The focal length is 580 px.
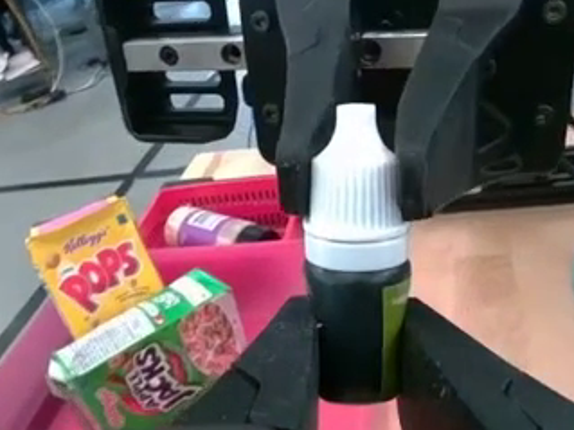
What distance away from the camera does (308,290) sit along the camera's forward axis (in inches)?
3.83

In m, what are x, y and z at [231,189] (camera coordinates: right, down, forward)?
(-0.055, -0.025, 0.579)

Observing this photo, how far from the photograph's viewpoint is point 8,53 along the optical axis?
14.594 feet

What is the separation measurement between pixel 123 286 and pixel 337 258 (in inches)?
14.61

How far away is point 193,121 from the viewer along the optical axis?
0.637ft

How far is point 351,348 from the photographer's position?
94 mm

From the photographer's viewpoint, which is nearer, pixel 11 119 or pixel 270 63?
pixel 270 63

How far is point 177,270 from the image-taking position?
1.595 feet

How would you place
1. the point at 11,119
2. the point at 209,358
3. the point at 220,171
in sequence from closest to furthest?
the point at 209,358 < the point at 220,171 < the point at 11,119

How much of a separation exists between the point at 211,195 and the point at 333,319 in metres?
0.502

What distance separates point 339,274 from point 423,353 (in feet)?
0.059

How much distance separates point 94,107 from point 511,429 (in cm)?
395.0

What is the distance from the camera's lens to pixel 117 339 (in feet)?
1.218

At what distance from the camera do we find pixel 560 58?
0.133 meters

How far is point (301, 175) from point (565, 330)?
0.375 m

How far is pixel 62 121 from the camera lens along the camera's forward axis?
3633 mm

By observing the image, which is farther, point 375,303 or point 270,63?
point 270,63

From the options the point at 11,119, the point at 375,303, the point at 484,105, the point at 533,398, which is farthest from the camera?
the point at 11,119

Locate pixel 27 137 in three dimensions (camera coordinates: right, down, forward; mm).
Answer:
(-1545, -461, 3512)

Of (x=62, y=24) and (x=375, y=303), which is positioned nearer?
(x=375, y=303)

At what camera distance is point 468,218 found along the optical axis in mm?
533

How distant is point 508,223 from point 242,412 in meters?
0.493

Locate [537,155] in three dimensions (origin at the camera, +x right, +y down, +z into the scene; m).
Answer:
(0.063, -0.015, 0.145)
